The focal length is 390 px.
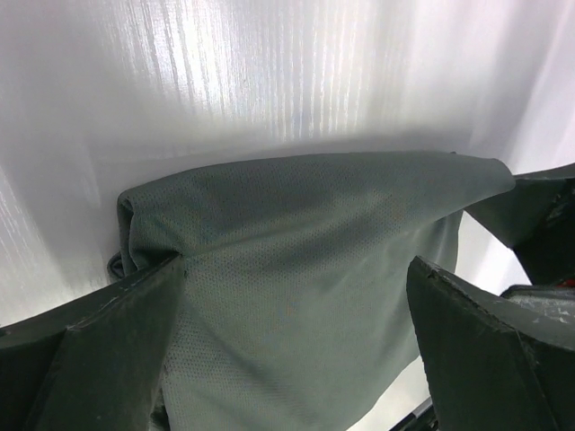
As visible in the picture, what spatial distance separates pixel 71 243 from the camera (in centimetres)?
12.9

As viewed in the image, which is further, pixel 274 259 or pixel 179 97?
pixel 274 259

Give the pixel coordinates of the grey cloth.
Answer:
(298, 268)

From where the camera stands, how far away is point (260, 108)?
0.480 feet

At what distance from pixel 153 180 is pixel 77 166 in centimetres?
2.4

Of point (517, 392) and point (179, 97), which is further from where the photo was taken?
point (179, 97)

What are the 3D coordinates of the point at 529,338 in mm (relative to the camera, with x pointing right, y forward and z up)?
(45, 72, -23)

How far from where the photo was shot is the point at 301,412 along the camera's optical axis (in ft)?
0.740

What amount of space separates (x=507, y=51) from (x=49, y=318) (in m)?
0.258

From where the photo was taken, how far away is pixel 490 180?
0.736ft

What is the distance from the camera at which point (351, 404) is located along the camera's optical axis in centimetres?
26.5

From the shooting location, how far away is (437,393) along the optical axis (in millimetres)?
115

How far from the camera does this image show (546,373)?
6.6 centimetres

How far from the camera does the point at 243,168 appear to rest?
5.77 inches

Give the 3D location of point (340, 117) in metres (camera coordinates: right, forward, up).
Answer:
(0.024, 0.173, 0.044)

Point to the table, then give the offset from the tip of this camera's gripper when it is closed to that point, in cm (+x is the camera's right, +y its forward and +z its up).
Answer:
[37, 135], offset (-7.1, -4.1, 4.2)

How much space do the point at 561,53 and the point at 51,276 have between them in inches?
12.96

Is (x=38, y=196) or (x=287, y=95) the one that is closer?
(x=38, y=196)

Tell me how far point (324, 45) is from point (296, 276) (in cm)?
9.7
